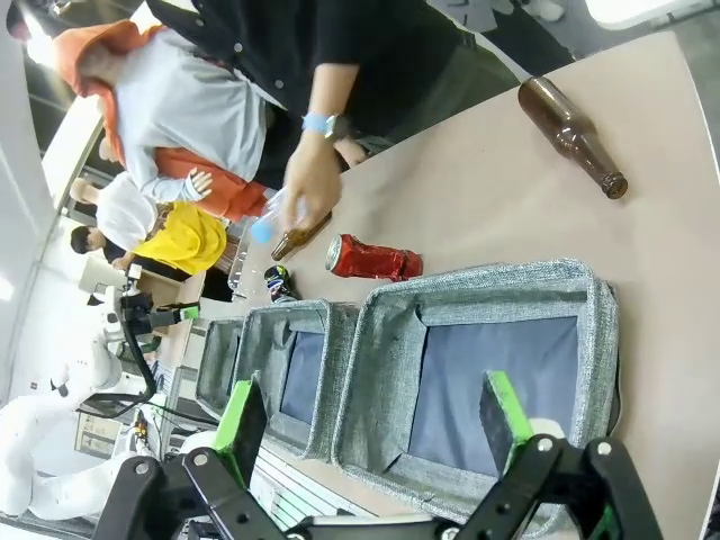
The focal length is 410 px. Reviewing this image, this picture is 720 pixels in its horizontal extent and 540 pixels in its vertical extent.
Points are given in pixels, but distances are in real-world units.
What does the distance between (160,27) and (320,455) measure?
1308 mm

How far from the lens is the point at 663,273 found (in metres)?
0.291

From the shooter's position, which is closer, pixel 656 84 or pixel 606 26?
pixel 656 84

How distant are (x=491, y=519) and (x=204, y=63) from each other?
1326 mm

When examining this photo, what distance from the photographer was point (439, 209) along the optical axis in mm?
570

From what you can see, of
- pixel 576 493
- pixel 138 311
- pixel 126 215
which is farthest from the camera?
pixel 126 215

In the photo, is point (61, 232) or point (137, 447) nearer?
point (137, 447)

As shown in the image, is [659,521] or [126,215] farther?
[126,215]

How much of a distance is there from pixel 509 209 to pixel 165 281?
2673 mm

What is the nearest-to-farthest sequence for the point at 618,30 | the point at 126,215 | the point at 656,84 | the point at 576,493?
1. the point at 576,493
2. the point at 656,84
3. the point at 618,30
4. the point at 126,215

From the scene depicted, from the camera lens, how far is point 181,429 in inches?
89.21

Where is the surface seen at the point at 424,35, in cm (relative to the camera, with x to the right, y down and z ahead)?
(11.5, -43.4, 63.7)

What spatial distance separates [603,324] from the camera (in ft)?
0.875

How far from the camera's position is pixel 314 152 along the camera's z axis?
22.89 inches

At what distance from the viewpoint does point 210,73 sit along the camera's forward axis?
1087 mm

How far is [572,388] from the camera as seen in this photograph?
0.323 meters

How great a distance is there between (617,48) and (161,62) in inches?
47.19

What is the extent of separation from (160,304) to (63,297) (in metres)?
3.053

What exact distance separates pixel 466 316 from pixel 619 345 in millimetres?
180

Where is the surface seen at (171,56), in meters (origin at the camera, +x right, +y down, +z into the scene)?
(-0.580, -0.677, 1.029)

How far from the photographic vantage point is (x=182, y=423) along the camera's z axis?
2.210 m

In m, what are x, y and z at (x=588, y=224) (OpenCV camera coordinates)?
(0.233, -0.054, 0.370)

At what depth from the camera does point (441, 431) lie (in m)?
0.429
